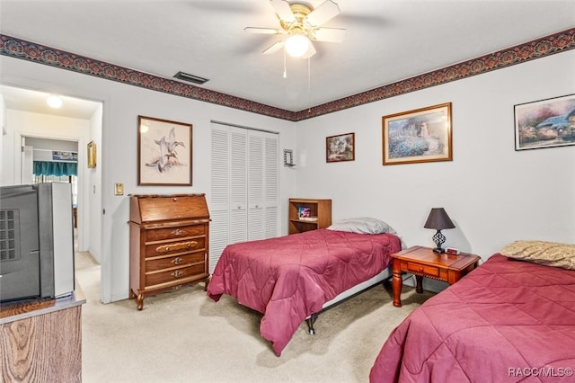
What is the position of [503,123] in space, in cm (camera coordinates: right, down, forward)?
(212, -66, 277)

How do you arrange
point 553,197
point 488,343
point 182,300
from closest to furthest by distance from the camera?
point 488,343, point 553,197, point 182,300

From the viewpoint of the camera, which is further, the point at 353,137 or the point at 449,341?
the point at 353,137

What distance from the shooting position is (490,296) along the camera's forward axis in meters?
1.65

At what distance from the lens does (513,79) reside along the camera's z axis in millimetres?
2711

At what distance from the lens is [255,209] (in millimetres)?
4477

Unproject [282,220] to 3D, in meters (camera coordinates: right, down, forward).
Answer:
(-0.08, 0.50, 4.82)

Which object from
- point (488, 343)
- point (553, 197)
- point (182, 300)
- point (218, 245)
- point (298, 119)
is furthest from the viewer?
point (298, 119)

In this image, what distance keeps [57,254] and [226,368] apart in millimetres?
1352

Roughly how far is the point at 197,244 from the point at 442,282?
284 centimetres

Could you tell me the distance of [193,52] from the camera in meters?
2.76

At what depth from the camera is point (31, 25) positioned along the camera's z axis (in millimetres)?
2311

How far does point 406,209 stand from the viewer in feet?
11.5

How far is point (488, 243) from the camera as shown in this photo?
2.87m

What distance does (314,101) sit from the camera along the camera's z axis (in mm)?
4359

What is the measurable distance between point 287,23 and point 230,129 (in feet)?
7.18

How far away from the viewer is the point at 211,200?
3922mm

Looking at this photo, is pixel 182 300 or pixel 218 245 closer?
pixel 182 300

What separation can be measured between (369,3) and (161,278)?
10.1 feet

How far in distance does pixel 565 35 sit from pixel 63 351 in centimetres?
404

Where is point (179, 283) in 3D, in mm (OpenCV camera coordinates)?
(-1162, 988, 3033)

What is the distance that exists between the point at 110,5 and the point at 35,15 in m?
0.66
